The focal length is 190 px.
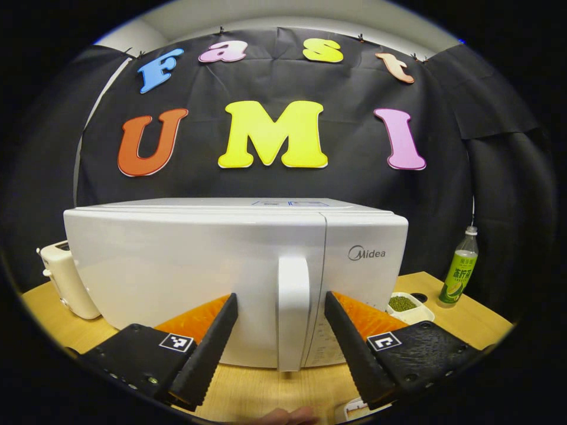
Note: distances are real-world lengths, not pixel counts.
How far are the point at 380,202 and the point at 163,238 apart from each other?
1.910ft

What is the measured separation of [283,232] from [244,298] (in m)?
0.063

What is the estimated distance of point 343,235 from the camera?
4.61 inches

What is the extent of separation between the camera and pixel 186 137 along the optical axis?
0.528 metres

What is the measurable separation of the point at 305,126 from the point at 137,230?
0.565m

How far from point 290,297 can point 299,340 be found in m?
0.052

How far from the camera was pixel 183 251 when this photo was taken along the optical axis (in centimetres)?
11.5

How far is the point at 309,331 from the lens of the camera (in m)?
0.124

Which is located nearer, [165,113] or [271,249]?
[271,249]

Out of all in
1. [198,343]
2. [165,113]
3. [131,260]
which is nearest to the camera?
[198,343]

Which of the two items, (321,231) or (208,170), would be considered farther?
(208,170)

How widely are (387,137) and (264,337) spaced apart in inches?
27.15

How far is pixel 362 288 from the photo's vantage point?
0.403 feet

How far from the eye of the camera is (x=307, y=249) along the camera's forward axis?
0.118 meters

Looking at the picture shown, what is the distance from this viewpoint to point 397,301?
1.071 feet

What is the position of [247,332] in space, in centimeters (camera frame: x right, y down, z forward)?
(-3.0, 11.1, 12.4)

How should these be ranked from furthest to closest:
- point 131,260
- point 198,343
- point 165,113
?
1. point 165,113
2. point 131,260
3. point 198,343

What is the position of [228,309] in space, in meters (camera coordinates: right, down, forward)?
(-0.036, 0.071, 0.104)

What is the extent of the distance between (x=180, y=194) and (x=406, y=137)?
809 mm

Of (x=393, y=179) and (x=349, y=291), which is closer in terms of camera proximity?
(x=349, y=291)

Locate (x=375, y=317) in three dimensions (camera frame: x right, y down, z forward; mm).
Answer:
(56, 72, 87)

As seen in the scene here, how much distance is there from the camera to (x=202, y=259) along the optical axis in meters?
0.116

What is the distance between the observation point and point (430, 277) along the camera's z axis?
42.9 centimetres
